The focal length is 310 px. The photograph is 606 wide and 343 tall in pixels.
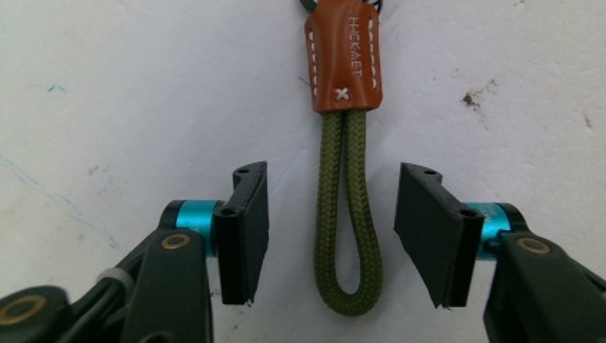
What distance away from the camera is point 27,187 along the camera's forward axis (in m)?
0.121

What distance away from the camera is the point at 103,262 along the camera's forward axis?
119 millimetres

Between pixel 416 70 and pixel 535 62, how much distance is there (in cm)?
3.9

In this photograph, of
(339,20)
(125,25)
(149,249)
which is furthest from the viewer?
(125,25)

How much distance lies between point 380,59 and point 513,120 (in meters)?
0.050

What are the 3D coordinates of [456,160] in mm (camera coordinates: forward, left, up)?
(107, -53, 4)

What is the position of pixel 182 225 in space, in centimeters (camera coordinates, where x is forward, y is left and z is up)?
(7.5, 2.9, -1.3)

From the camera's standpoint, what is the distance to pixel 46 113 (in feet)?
0.392

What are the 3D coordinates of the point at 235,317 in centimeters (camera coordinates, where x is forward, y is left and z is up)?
(11.5, 2.5, -5.5)

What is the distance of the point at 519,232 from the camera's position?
70 millimetres

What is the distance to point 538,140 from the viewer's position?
0.343ft

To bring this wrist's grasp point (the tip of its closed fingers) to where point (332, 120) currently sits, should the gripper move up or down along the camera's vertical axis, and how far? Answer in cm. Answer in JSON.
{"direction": "up", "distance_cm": 2.4}

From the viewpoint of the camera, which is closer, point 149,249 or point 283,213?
point 149,249

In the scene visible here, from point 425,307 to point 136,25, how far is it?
14.8 centimetres

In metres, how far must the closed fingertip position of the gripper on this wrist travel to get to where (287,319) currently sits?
0.049

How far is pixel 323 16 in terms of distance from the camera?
9.6 cm

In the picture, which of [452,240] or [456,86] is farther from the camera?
[456,86]

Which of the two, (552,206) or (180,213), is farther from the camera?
(552,206)

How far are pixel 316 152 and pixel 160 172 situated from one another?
0.059 meters

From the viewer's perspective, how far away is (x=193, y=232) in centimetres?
7.0

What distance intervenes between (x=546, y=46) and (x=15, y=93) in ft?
0.641

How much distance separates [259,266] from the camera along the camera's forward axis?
8.4 centimetres

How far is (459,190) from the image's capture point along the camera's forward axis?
107 millimetres

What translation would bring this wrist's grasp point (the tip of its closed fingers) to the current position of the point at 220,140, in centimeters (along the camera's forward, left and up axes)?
(0.0, 4.0, 1.9)

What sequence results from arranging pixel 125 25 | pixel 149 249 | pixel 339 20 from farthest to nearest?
pixel 125 25, pixel 339 20, pixel 149 249

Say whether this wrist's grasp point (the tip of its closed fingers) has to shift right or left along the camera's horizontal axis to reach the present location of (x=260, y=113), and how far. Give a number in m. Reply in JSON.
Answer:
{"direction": "left", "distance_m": 0.025}
